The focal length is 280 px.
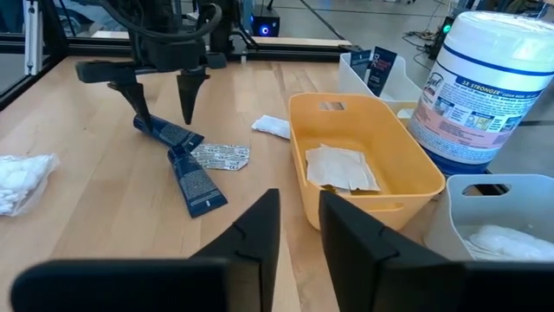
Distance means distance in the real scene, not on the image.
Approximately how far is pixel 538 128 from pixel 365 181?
9.253ft

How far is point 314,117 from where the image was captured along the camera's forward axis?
1.413ft

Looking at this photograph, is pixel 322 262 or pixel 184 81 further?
pixel 184 81

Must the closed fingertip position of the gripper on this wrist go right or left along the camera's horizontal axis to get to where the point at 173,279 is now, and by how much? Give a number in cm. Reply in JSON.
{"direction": "left", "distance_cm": 2.3}

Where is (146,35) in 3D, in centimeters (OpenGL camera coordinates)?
(-13.4, 12.2, -29.0)

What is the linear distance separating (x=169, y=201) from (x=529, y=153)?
8.406ft

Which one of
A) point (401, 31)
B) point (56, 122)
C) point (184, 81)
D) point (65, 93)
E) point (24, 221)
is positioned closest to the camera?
point (24, 221)

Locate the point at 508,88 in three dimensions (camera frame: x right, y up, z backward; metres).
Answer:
(0.224, 0.062, -0.268)

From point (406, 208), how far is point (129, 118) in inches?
16.94

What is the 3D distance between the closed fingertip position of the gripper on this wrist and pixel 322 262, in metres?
0.206

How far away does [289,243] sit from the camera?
304 mm

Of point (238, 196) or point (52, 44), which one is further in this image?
point (52, 44)

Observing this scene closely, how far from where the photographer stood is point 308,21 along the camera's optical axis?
3.878 meters

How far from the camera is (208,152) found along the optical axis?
1.342 feet

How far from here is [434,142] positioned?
33.3cm

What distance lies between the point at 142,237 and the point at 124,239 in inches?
0.69

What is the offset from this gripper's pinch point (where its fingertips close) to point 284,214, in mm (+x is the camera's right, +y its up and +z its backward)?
(-1, -54, -225)

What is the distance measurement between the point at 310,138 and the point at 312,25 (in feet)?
12.229

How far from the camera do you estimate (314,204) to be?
28.9cm

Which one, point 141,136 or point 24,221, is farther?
point 141,136

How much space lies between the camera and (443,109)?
312 mm

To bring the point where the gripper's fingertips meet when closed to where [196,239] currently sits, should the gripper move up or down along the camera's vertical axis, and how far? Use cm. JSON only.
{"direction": "down", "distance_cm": 7.3}

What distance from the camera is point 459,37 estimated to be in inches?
11.29

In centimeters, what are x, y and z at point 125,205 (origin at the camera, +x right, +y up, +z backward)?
(-17.5, -6.0, -32.4)

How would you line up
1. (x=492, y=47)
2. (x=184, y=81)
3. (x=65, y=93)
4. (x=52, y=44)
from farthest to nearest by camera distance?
(x=52, y=44) → (x=65, y=93) → (x=184, y=81) → (x=492, y=47)

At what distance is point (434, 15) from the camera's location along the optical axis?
397.7cm

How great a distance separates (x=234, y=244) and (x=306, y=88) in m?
0.565
